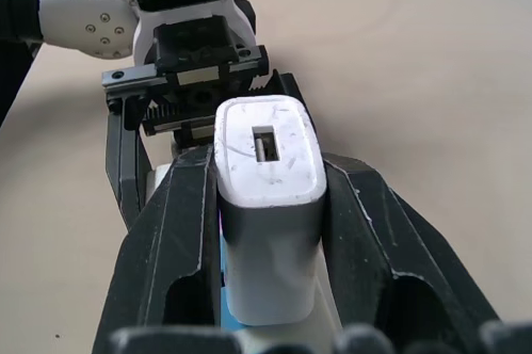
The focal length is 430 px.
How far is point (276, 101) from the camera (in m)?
0.10
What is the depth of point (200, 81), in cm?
18.4
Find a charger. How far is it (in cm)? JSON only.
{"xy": [270, 186], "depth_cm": 8.4}
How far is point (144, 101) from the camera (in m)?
0.19
